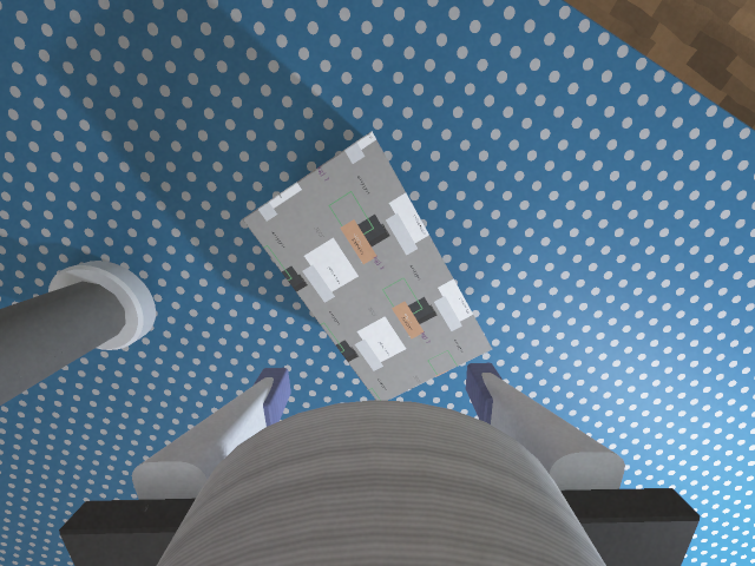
the surface at (328, 324) left-right relation to gripper = Left
gap fingertips the box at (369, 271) = 4 in
end effector to the surface at (540, 147) axial = 7 in
forward gap from the gripper tips along the tool axis to the surface at (30, 143) = 8 in
fingers to the surface at (328, 324) forward along the tool axis = 5 in
left or right from the gripper to the surface at (30, 143) = Left
left or right from the gripper to the surface at (540, 147) = Right
